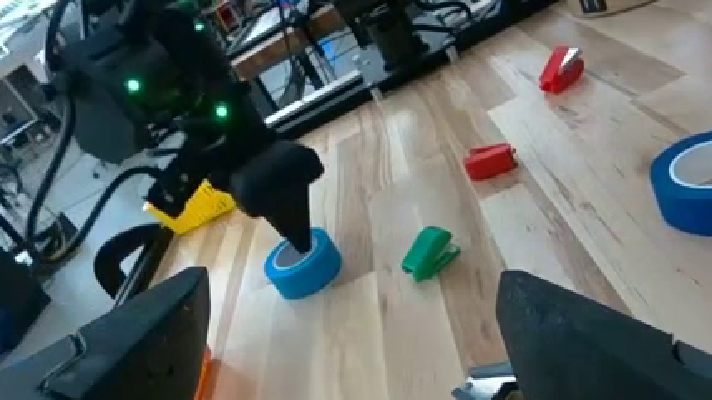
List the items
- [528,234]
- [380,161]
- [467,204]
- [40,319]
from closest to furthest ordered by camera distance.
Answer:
[528,234] < [467,204] < [380,161] < [40,319]

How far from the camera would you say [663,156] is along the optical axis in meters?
0.304

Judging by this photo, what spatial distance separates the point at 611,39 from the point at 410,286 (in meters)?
0.294

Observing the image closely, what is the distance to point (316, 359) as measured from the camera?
12.76 inches

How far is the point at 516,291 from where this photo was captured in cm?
10.1

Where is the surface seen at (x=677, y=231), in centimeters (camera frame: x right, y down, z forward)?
(15.9, 1.6, 27.9)

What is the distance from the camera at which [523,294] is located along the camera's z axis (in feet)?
0.323

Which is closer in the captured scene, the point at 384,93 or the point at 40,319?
the point at 384,93

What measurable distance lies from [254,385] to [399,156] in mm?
242

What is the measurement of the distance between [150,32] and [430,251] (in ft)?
0.736

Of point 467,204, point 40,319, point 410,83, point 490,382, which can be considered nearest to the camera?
point 490,382

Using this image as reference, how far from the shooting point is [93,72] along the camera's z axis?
12.00 inches

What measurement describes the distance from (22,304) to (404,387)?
3.344 m

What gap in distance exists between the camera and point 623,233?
0.966 feet

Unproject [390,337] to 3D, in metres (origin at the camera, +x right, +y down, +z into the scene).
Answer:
(0.019, 0.079, 0.311)

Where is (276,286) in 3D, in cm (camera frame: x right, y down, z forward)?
(-6.0, 6.4, 39.4)

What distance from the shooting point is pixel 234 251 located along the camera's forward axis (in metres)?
0.492

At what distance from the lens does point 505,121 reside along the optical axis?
44.3 centimetres

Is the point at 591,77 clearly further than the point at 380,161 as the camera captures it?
No

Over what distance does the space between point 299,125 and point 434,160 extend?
28.0cm

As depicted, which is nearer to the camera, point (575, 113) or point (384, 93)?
point (575, 113)

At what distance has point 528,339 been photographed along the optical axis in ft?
0.317

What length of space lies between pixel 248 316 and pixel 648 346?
34.8 cm
